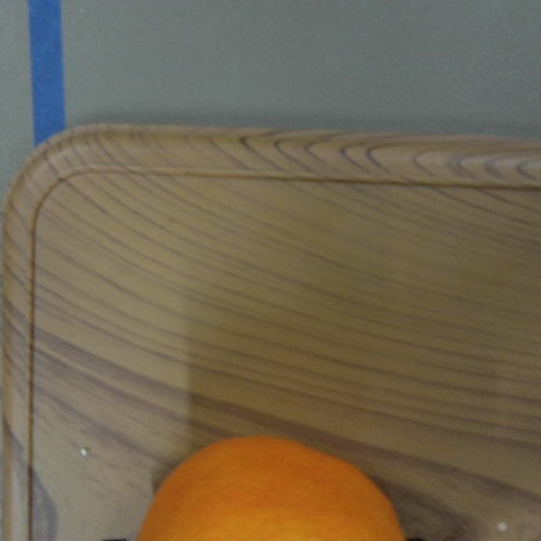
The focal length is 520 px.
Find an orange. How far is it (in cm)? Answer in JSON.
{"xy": [250, 487], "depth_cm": 11.7}
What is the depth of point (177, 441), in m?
0.153
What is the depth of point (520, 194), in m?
0.139
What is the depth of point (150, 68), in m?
0.156
